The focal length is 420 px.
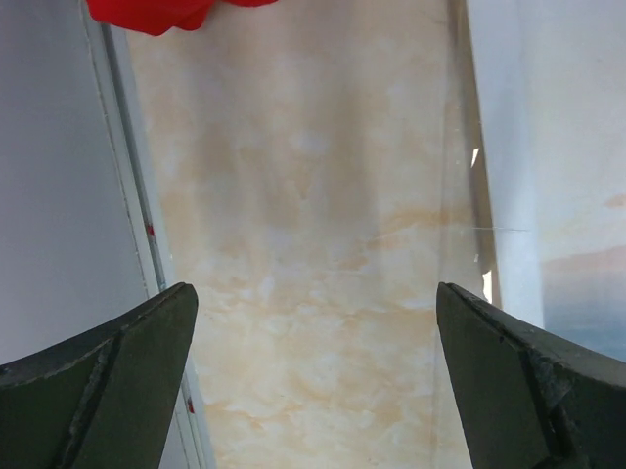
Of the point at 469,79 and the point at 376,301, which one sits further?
the point at 376,301

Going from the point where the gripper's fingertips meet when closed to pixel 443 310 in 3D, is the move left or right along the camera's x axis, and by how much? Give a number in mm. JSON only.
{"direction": "right", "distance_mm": 43}

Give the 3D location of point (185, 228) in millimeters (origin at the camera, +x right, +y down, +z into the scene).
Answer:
(-70, -3, 231)

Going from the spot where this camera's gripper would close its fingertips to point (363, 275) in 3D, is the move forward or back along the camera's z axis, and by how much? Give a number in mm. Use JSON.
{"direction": "forward", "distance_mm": 62}

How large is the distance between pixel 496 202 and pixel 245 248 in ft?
0.408

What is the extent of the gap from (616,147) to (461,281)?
0.083m

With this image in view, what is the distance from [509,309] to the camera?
7.66 inches

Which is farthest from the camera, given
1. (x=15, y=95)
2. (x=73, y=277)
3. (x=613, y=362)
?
(x=73, y=277)

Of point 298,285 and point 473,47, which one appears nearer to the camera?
point 473,47

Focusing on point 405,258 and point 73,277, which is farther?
point 73,277

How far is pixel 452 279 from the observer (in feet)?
0.654

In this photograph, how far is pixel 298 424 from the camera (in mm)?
247

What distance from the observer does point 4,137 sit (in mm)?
212

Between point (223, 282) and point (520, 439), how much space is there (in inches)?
6.86

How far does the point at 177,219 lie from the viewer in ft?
0.756

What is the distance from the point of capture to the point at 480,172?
183mm

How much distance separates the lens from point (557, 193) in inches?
6.96

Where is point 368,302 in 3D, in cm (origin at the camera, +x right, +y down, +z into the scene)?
(2.8, 3.4, 21.4)

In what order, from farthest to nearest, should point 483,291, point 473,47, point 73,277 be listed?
1. point 73,277
2. point 483,291
3. point 473,47

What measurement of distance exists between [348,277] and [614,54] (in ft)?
0.471

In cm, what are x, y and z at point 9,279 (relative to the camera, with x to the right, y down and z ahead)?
(-15.4, 2.3, 21.3)

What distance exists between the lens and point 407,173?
0.192 meters

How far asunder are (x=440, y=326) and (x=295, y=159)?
10.4 cm

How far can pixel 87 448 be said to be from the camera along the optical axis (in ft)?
0.257

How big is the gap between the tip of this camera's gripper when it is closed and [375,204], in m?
0.067

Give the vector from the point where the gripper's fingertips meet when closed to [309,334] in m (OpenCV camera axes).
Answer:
(-0.003, 0.035, 0.079)

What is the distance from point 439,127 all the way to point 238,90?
9.5 centimetres
